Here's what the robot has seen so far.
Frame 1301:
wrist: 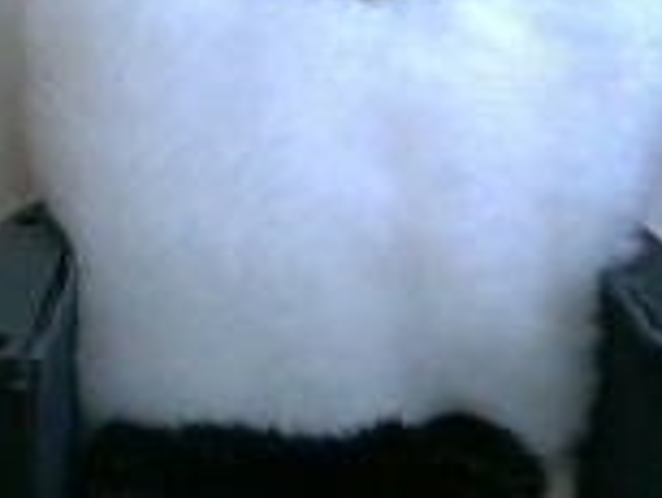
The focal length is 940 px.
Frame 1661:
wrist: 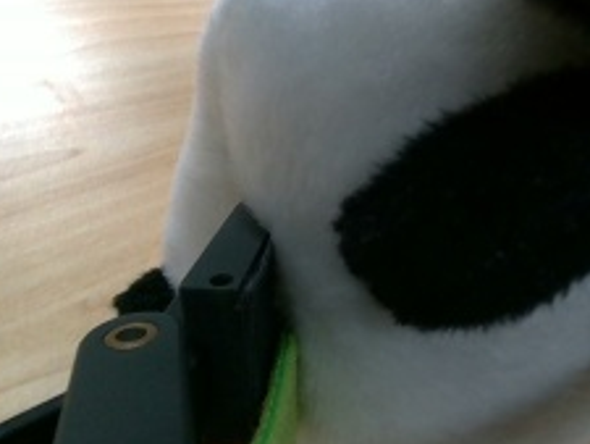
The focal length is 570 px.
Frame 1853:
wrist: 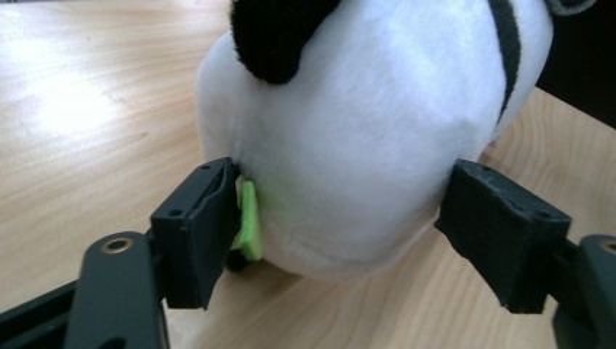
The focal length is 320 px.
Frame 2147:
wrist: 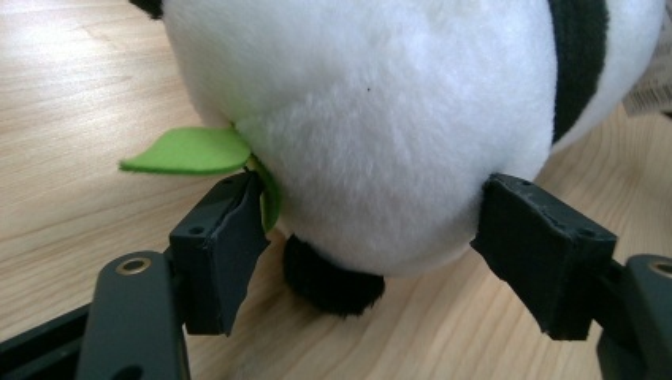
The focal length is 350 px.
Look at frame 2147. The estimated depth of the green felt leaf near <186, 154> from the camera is 0.08 m.
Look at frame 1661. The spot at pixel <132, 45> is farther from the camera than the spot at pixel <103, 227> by 0.06 m.
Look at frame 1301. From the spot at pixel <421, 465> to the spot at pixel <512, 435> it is 0.01 m.
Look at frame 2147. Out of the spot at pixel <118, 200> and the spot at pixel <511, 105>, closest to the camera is the spot at pixel <511, 105>.
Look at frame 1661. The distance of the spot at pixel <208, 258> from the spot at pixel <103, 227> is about 0.11 m.
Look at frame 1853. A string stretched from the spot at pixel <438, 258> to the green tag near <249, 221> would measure 0.15 m.
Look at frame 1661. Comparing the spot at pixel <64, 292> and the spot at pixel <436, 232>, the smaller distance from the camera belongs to the spot at pixel <436, 232>.
